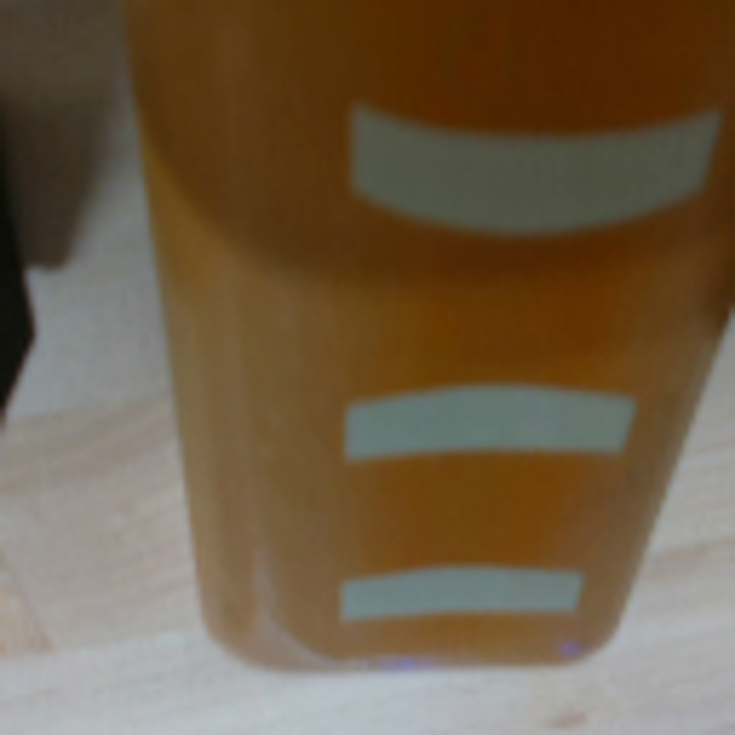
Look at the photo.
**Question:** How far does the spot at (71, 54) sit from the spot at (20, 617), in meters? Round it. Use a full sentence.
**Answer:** distance from the spot at (20, 617) to the spot at (71, 54) is roughly 0.07 meters

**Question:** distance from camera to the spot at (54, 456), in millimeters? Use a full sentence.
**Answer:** Measured from the camera, the spot at (54, 456) is 88 millimeters away.

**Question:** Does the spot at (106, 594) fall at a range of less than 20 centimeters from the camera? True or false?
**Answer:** true

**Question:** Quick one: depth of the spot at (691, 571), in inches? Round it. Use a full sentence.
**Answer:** Looking through the camera, the spot at (691, 571) is about 4 inches away.

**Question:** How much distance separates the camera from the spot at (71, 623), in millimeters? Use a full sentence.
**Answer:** The distance from the camera to the spot at (71, 623) is 105 millimeters.

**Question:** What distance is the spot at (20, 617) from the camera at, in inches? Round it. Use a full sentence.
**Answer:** From the lens, the spot at (20, 617) is about 4 inches away.

